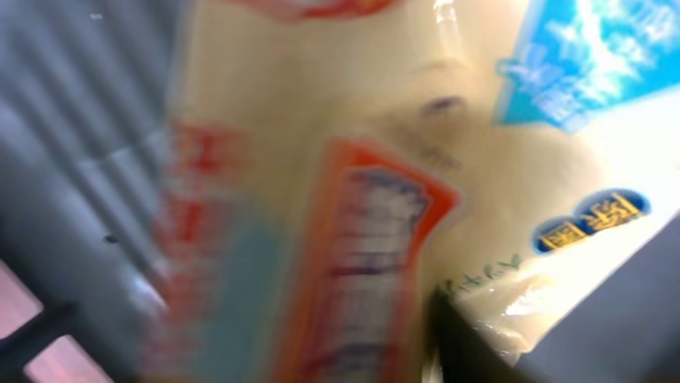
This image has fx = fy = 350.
[INFO] the surface at (247,66) distance from viewpoint: 93 millimetres
[INFO] depth reading for the surface at (614,361): 111 millimetres
[INFO] straight-line distance the surface at (463,126) to the surface at (175,22): 80 millimetres
[INFO] the surface at (463,126) observed depth: 95 millimetres
[INFO] the surface at (425,101) depth (from camera): 94 millimetres
[INFO] farther from camera (the surface at (350,73) vs the surface at (126,251)): The surface at (126,251)
[INFO] direct distance the surface at (350,73)–the surface at (247,66): 28 millimetres
